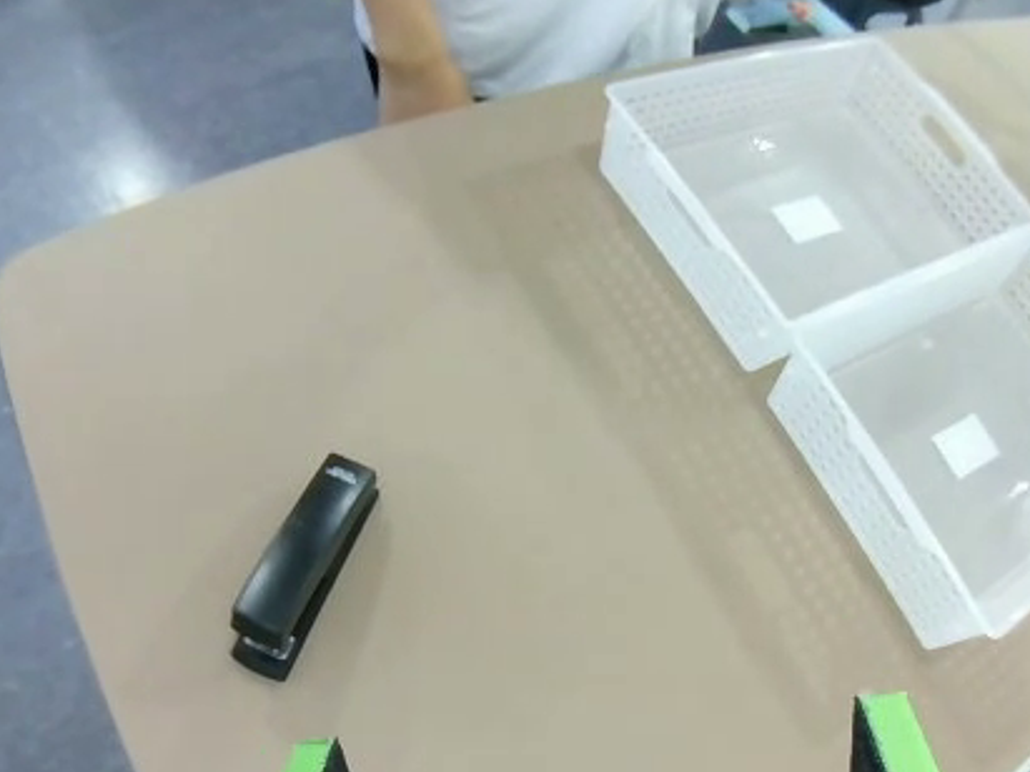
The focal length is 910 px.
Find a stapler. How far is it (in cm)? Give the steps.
Position in the image: (306, 565)
Opposite edges: (246, 667), (351, 462)
Size in pixels = sqrt((351 - 246)^2 + (667 - 462)^2) = 230 px
Actual size: about 12.0 cm
Distance from the camera = focal length * actual size / size in pixels = 910 * 12.0 / 230 = 47.5 cm
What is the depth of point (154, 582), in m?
0.47
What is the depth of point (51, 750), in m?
1.24
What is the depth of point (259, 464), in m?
0.51
